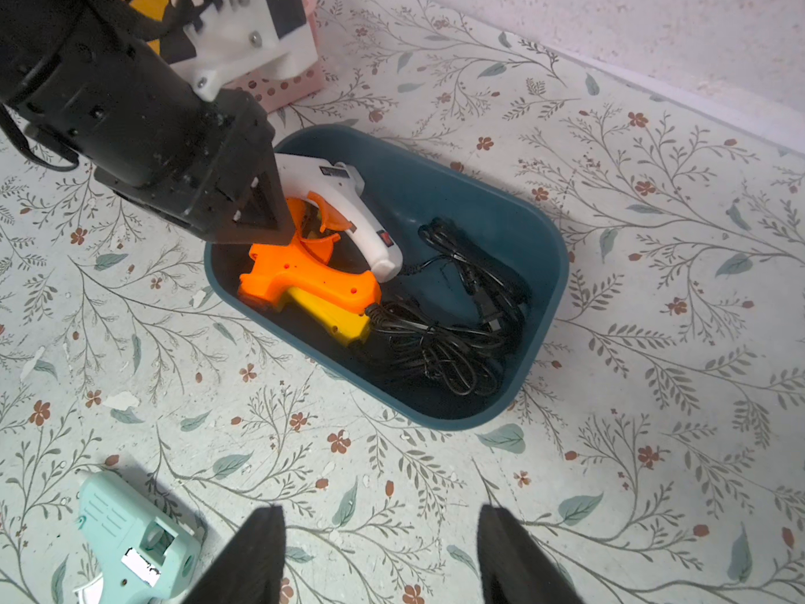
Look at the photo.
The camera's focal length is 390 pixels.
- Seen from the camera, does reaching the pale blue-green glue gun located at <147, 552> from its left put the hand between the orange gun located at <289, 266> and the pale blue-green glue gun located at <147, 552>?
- No.
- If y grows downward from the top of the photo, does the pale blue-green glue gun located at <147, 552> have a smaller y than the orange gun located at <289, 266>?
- No.
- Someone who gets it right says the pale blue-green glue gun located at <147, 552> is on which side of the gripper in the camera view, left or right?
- Left.
